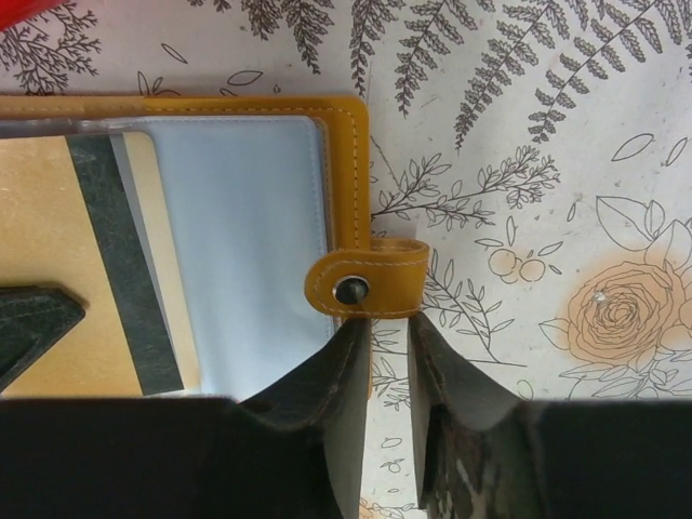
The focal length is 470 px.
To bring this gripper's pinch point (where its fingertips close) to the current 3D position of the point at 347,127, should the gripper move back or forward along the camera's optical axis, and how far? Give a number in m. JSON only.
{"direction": "back", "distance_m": 0.022}

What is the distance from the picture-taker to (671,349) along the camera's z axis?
15.5cm

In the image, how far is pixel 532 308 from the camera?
15.1cm

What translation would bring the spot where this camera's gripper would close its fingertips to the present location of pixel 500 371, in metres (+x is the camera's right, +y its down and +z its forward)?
(0.041, 0.020, 0.013)

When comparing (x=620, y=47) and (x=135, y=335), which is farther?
(x=135, y=335)

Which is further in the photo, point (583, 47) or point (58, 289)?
point (58, 289)

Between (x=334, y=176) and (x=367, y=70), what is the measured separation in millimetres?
29

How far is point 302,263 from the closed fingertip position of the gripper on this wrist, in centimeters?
3.3

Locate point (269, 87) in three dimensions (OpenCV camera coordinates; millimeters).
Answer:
(-20, -45, 125)

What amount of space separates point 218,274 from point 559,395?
0.128 metres

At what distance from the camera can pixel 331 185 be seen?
0.133 metres

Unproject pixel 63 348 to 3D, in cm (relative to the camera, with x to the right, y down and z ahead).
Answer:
(-8.5, 2.7, 15.0)

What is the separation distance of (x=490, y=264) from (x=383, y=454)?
0.089 meters

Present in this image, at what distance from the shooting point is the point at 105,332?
148mm

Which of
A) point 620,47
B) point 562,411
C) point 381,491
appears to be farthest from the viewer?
point 381,491

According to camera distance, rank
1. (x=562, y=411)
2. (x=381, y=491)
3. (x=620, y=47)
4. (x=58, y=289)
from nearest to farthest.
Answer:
(x=562, y=411)
(x=620, y=47)
(x=58, y=289)
(x=381, y=491)

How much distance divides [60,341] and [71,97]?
7.1 cm

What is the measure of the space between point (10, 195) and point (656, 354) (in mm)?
204

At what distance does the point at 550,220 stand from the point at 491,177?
24 millimetres

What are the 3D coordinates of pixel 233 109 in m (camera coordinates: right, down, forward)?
(-0.029, -0.039, 0.127)

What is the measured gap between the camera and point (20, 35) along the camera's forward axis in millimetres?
123

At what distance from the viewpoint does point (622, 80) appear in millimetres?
119

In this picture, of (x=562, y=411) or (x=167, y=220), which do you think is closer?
(x=562, y=411)

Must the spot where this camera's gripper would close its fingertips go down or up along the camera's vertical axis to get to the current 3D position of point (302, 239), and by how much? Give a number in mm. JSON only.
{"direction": "up", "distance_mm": 26}

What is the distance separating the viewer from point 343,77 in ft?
0.404

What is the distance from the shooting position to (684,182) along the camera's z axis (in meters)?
0.129

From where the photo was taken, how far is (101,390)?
0.158 meters
